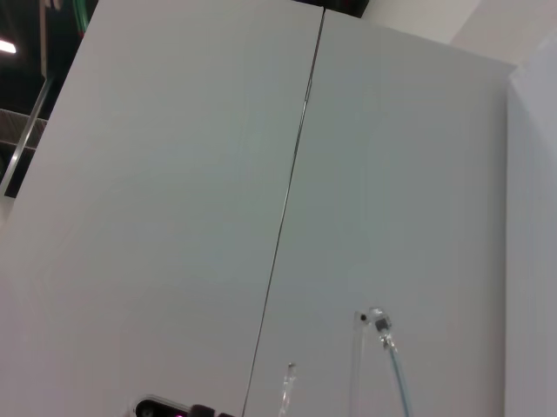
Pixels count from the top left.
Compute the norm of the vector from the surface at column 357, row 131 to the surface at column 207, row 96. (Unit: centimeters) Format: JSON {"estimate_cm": 25.8}
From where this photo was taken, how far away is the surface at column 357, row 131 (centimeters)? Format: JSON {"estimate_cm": 88.8}
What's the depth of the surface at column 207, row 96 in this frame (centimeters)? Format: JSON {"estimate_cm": 88.6}
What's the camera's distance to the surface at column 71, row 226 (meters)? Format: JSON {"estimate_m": 0.805}
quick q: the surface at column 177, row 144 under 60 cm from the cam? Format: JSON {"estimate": false}
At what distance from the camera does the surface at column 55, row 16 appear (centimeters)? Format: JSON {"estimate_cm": 390.7}
